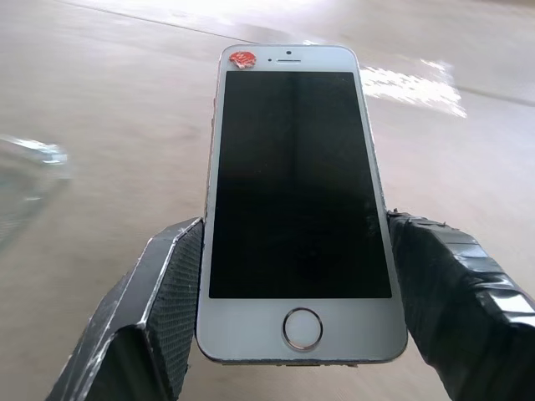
The physical width of the white smartphone comes out to 5.4 cm.
From where the picture was taken, the white smartphone is about 8.9 cm away.
